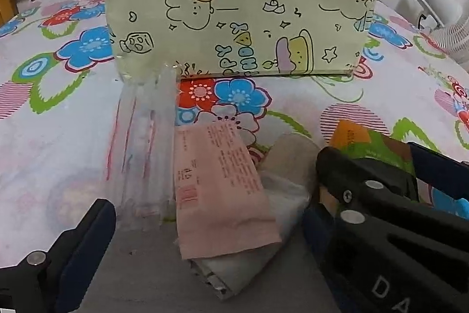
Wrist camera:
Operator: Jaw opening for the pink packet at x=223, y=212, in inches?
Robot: Close to 1.5 in.
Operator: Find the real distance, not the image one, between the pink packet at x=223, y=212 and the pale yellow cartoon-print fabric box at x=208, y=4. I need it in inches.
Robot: roughly 4.7 in
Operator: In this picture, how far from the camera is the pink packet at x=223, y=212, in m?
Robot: The pink packet at x=223, y=212 sits about 0.103 m away.
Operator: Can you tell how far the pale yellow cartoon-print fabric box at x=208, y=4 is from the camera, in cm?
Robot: Somewhere near 15.5 cm.
